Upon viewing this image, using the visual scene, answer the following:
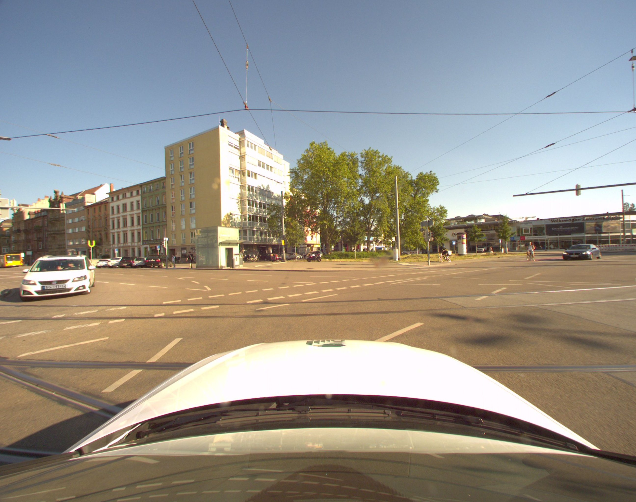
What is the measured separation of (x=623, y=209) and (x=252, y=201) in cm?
7733

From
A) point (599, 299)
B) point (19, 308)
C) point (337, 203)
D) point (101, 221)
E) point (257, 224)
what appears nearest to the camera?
point (599, 299)

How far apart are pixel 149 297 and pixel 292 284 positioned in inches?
216

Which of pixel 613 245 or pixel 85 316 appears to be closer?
pixel 85 316

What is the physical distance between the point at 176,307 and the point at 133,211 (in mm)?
59337

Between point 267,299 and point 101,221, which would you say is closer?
point 267,299

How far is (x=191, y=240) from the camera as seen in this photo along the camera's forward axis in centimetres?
4374

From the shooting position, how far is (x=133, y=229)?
52332mm

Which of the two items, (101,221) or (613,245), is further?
(101,221)

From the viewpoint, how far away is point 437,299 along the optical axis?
681 cm

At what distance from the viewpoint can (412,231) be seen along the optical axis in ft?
143

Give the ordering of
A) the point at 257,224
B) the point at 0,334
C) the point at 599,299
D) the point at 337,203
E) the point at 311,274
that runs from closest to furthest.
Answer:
the point at 0,334 → the point at 599,299 → the point at 311,274 → the point at 337,203 → the point at 257,224

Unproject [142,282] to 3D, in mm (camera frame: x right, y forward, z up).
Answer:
(-10644, 14068, -1888)

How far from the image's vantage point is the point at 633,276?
9.91m

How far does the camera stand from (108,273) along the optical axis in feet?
69.5

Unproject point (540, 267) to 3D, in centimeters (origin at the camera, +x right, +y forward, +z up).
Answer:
(1389, 1518, -112)

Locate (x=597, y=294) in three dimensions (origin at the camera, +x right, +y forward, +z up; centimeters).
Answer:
(786, 679, -126)

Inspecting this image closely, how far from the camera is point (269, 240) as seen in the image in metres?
48.2

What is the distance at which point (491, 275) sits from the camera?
1181cm

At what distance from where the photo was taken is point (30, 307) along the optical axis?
26.1ft

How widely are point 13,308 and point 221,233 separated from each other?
16.5 meters

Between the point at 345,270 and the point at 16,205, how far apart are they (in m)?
26.3

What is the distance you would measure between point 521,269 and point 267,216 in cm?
4136
